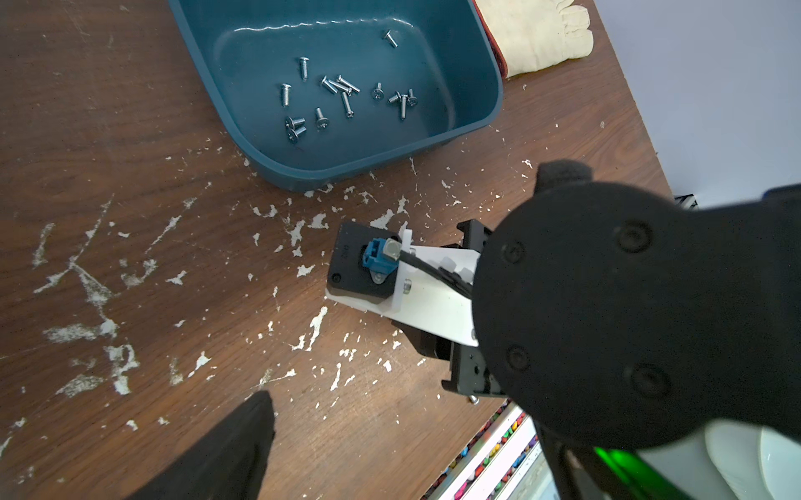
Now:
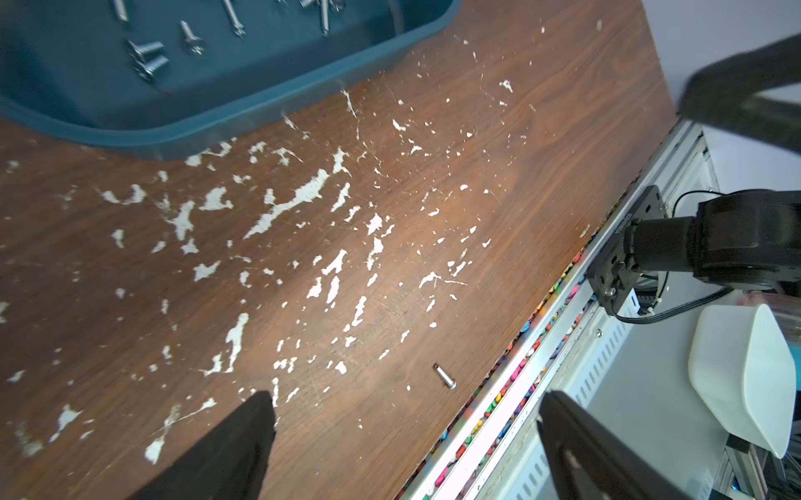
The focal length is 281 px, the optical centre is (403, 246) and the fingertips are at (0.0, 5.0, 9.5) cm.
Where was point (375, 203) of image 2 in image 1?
[424, 239]
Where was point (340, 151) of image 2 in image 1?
[403, 198]
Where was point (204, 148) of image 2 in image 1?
[318, 187]
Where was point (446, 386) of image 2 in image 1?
[470, 402]
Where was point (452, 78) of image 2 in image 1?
[486, 155]
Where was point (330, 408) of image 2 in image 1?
[376, 399]
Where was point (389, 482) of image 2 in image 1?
[416, 482]
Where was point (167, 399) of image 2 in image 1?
[265, 362]
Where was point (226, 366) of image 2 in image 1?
[307, 346]
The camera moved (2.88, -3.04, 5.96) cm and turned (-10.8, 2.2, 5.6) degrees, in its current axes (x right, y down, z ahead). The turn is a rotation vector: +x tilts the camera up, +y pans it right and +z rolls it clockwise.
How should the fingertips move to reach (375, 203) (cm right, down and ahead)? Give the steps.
In image 1: (424, 239)
Lens distortion: small
Corrected for the turn = (424, 239) rotated by (10.8, -2.2, -5.6) degrees = (410, 184)
Shift in x = 410 - 375 = 35 px
Pixels from centre = 410 - 403 = 7 px
Depth = (focal length * move right - pixels from centre * move ahead) / shift = (281 * 2.88 - 7 * 5.96) / 35 = (809.28 - 41.72) / 35 = 767.56 / 35 = 21.9 cm
Right of the camera ~ -2.2 cm
Down from the camera ~ -3.1 cm
From the fingertips = (right, down, depth) - fingertips = (-2.2, -3.1, 21.9) - (0.0, 5.0, 9.5) = (-2.2, -8.1, 12.4) cm
Would the fingertips close on that exact spot? no
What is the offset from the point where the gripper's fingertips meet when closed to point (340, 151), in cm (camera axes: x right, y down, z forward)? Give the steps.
In image 1: (403, 198)
Lens distortion: small
Corrected for the turn = (403, 198) rotated by (10.8, -2.2, -5.6) degrees = (384, 142)
Shift in x = 384 - 340 = 44 px
Pixels from centre = 384 - 403 = -19 px
Depth = (focal length * move right - pixels from centre * move ahead) / shift = (281 * 2.88 - (-19) * 5.96) / 44 = (809.28 - (-113.24)) / 44 = 922.52 / 44 = 21.0 cm
Right of the camera ~ -4.7 cm
Down from the camera ~ -6.6 cm
From the fingertips = (right, down, depth) - fingertips = (-4.7, -6.6, 21.0) - (0.0, 5.0, 9.5) = (-4.7, -11.6, 11.5) cm
Would the fingertips close on that exact spot? no
